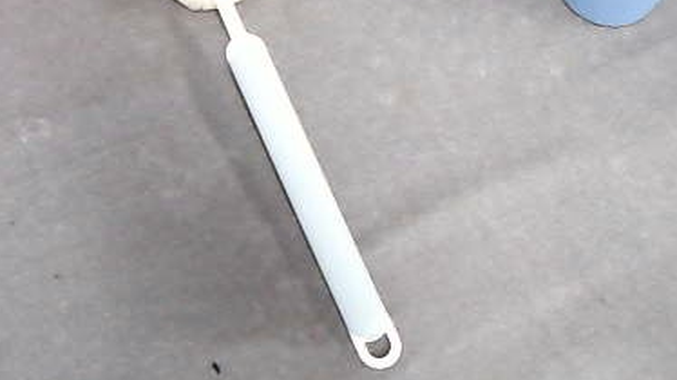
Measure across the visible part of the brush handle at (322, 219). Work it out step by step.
Actual size ≈ 17.0 cm
Endpoints: (237, 31), (388, 366)
Apparent size = √((388 - 237)² + (366 - 31)²) = 367 px
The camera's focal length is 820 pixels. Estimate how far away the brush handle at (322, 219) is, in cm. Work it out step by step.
Distance from the camera = focal length · actual size / apparent size = 820 · 17.0 / 367 = 38.0 cm
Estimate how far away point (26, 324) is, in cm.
34.5
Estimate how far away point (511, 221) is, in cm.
39.0
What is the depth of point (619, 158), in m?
0.410
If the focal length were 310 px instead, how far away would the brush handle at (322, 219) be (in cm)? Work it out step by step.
Distance from the camera = focal length · actual size / apparent size = 310 · 17.0 / 367 = 14.4 cm
